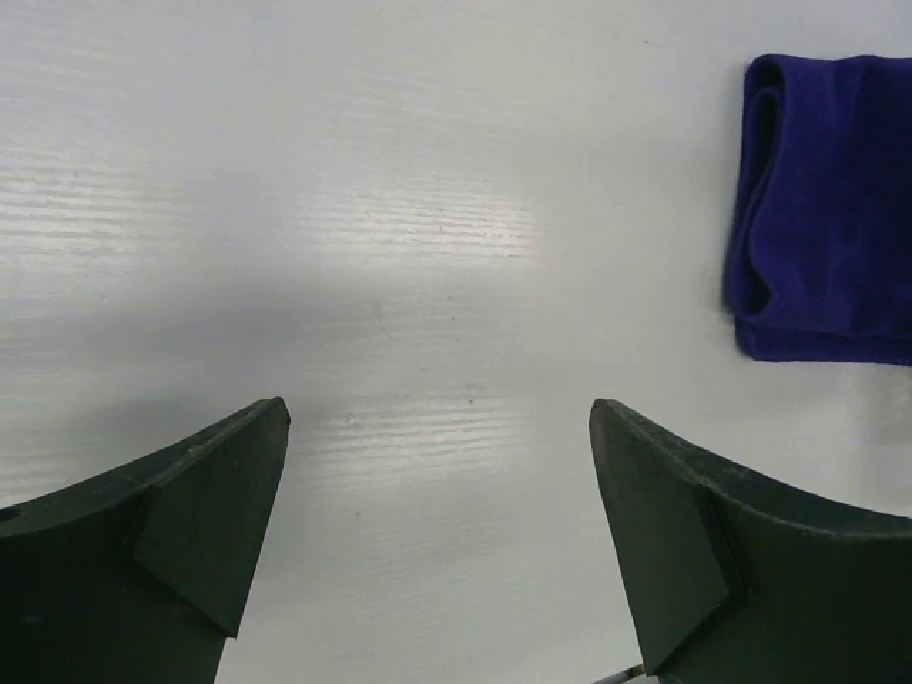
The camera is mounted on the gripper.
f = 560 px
Q: gripper pushed 330 millimeters where it points... still short of the purple towel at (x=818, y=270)? Answer yes or no.
A: No.
Q: Which way is the purple towel from the fingertips, left or right, and how far in mm? Count right as positive.
A: 204
